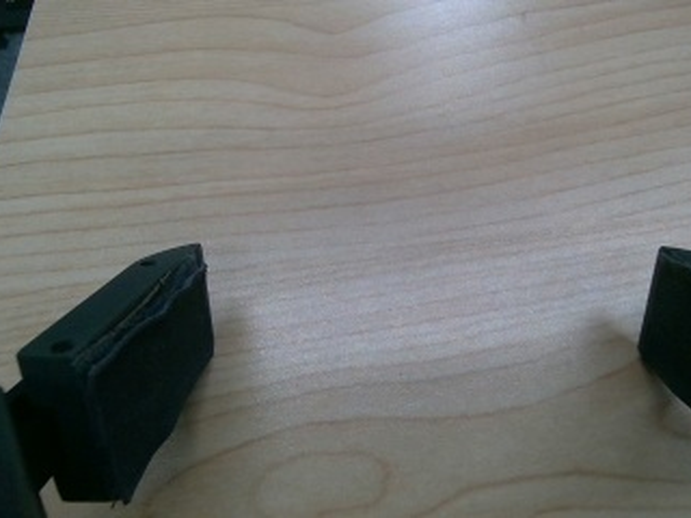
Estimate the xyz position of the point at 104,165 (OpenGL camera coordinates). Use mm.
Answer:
(-61, 24, -124)

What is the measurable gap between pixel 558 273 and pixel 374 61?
0.08 meters

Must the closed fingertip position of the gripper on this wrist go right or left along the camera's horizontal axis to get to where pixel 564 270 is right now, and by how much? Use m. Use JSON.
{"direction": "right", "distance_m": 0.033}

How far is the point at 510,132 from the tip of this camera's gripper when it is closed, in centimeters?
4.9

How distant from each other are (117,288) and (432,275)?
0.207 ft

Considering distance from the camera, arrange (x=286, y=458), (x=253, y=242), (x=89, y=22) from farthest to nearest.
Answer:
(x=89, y=22) > (x=253, y=242) > (x=286, y=458)

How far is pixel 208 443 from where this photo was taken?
9.4cm

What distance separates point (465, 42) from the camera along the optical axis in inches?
5.32

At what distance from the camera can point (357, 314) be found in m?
0.10

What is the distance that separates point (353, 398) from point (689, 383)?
6.0 cm

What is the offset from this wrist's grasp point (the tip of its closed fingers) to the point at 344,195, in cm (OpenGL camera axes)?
(-1.8, 2.3, -0.3)

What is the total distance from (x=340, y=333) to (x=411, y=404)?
0.069ft

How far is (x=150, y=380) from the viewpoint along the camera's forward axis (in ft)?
0.23

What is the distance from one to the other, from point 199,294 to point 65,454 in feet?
0.10

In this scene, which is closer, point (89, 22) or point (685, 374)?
point (685, 374)

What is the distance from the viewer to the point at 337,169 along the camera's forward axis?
119 millimetres

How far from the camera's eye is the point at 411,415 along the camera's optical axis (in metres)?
0.09

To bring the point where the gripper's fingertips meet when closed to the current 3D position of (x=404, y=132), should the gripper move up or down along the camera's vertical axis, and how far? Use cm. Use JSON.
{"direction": "up", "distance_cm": 4.1}

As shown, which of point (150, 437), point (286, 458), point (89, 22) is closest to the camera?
point (150, 437)

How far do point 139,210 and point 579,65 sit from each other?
0.13 meters

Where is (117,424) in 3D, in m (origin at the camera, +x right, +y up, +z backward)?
(-0.030, -0.022, -0.064)

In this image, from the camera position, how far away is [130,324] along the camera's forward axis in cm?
6.7

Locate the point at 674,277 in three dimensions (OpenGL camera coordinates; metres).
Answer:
(0.056, -0.003, -0.075)

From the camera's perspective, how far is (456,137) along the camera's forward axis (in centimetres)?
12.1

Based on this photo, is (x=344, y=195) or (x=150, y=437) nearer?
(x=150, y=437)

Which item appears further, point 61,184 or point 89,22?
point 89,22

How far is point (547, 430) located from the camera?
3.54 inches
